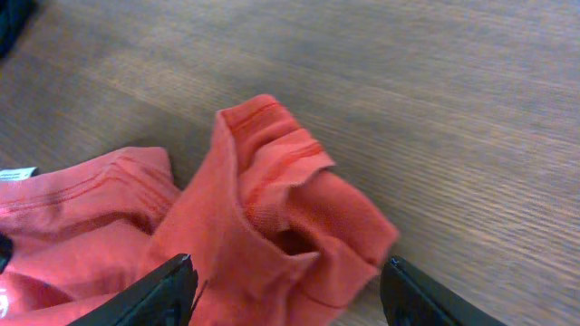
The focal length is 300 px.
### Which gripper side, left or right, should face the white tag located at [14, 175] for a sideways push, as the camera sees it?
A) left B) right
A) left

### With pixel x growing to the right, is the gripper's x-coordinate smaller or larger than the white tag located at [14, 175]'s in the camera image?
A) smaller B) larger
B) larger

